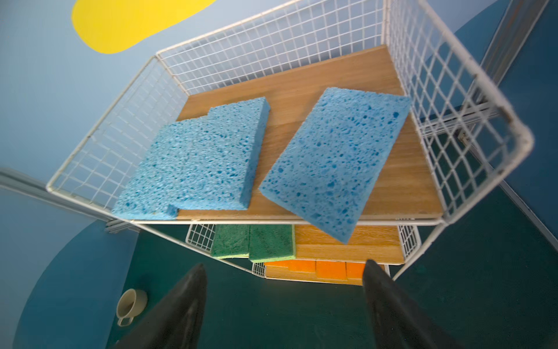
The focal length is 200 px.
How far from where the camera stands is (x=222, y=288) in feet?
1.85

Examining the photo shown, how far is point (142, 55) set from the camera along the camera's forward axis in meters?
0.34

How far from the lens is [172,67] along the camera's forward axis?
313 millimetres

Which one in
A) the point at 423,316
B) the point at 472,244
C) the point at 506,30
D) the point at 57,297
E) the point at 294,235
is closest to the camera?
the point at 423,316

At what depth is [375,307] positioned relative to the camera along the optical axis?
8.5 cm

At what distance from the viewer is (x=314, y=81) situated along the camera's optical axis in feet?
0.77

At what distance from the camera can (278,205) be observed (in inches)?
5.84

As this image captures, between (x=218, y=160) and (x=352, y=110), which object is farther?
(x=218, y=160)

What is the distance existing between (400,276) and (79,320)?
0.90 meters

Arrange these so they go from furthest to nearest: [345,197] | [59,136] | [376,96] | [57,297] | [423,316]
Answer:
[57,297], [59,136], [376,96], [345,197], [423,316]

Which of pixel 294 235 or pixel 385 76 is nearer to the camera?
pixel 385 76

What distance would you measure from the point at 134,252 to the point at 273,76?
0.86 meters

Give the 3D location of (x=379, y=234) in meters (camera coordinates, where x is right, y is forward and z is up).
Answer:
(0.141, 0.272, -0.091)

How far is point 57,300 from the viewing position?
1.825 feet

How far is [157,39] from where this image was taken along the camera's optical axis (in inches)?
12.83

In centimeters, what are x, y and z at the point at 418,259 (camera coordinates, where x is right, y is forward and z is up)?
(31.6, 44.2, -20.0)

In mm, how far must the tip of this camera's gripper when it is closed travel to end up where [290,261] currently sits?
452

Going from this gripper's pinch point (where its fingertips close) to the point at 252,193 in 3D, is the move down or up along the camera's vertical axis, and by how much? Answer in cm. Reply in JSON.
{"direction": "up", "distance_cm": 2.7}

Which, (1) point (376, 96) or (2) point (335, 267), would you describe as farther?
(2) point (335, 267)

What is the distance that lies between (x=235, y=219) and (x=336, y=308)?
41.8 cm

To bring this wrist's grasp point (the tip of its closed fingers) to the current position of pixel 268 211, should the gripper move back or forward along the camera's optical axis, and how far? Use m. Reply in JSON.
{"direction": "forward", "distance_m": 0.066}

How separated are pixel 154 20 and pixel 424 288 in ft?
2.25

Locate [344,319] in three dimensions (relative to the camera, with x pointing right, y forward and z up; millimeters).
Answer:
(146, 433, -320)

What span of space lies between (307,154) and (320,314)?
45.0 centimetres

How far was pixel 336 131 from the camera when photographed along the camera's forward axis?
16.1 centimetres

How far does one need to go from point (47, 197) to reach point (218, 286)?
1.884ft

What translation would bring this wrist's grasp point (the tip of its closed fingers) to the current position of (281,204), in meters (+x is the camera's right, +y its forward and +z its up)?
(0.001, 0.050, 0.024)
